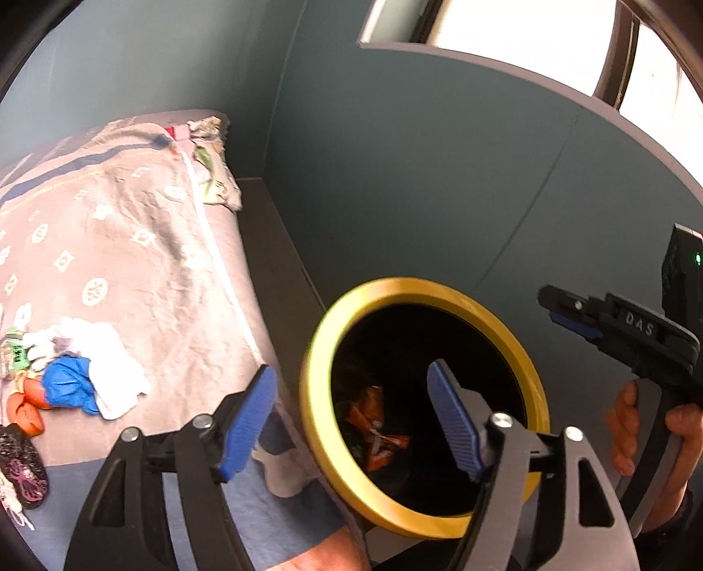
- the bed located at 132,263 depth value: 28 cm.
- the point at 328,350 depth value: 21 cm.
- the point at 142,222 depth value: 33 cm.
